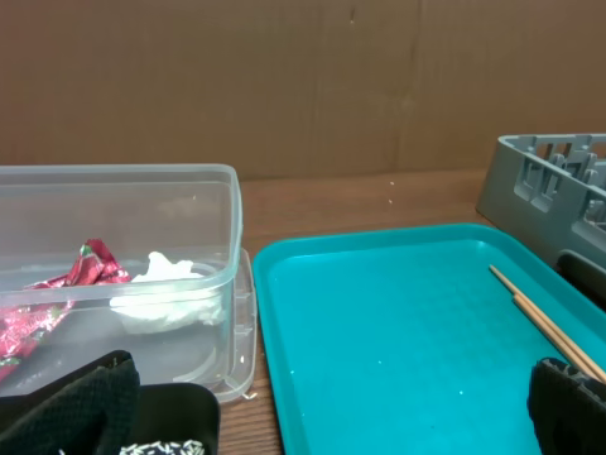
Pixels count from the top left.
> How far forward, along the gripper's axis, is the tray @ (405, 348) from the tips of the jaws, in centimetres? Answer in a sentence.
Counting only the direction the gripper points, the tray @ (405, 348) is ahead of the jaw tips by 18.9 centimetres.
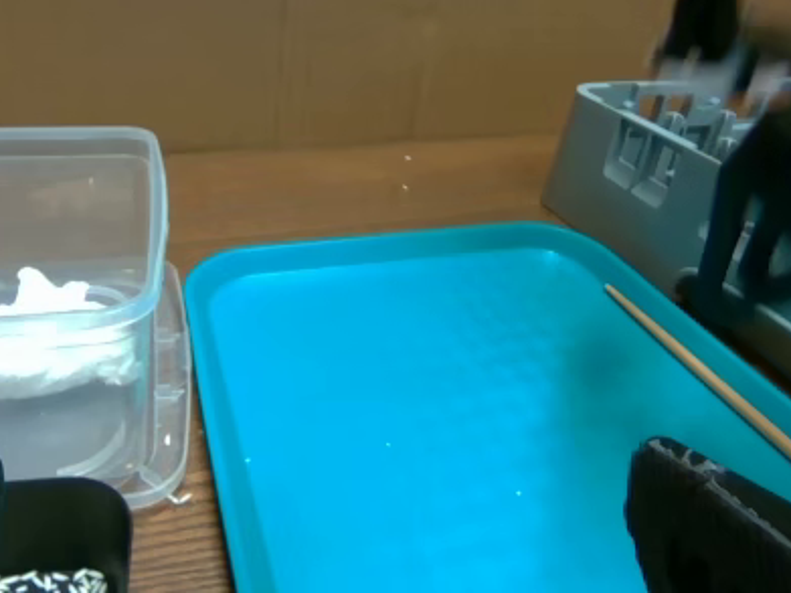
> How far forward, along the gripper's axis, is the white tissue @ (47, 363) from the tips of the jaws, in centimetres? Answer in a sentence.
Counting only the direction the gripper points, the white tissue @ (47, 363) is ahead of the jaw tips by 12.8 centimetres.
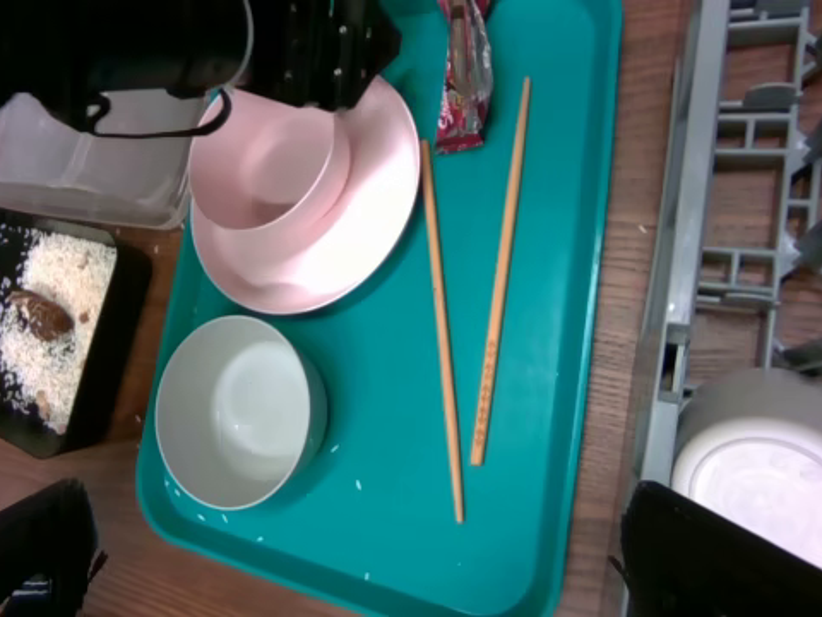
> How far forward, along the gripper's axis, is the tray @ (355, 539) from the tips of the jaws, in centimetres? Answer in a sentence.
Counting only the direction the gripper points, the tray @ (355, 539) is ahead of the jaw tips by 18.5 centimetres.
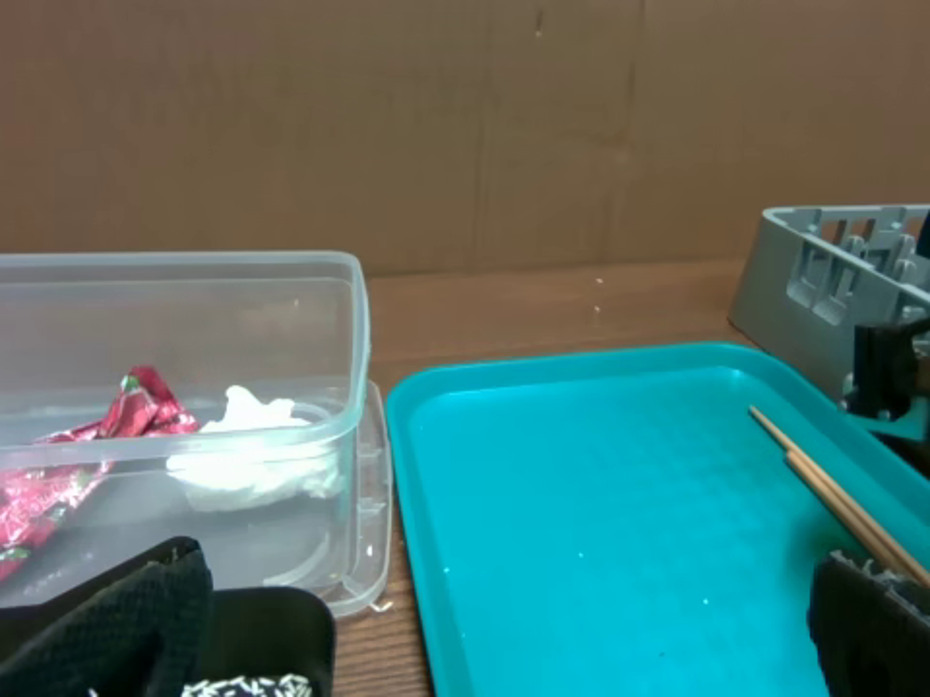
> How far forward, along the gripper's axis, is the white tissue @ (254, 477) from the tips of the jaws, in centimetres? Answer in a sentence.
Counting only the direction the gripper points, the white tissue @ (254, 477) is ahead of the jaw tips by 12.7 centimetres.
